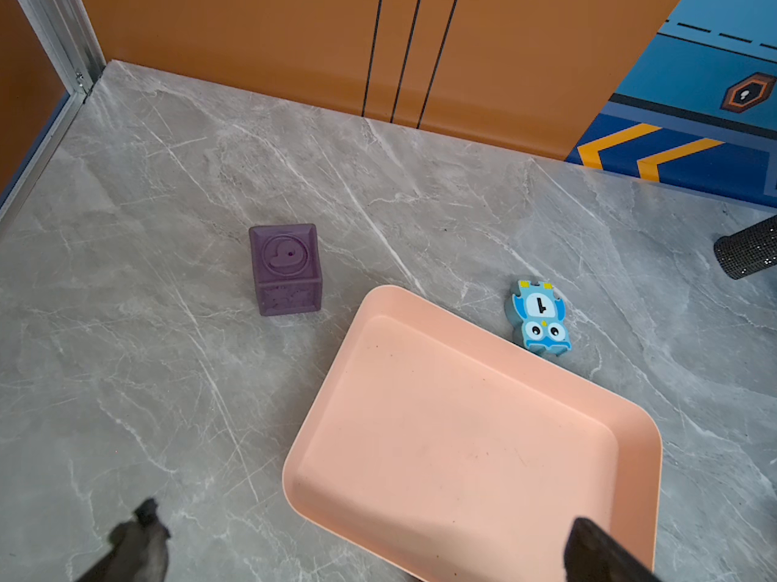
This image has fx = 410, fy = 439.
1. Does the dark purple cube at (x=287, y=271) have a width larger than 4 in? Answer yes or no.
no
2. Depth to the small blue cartoon toy at (x=535, y=306), please. I need it in inches. Just the number.
15.5
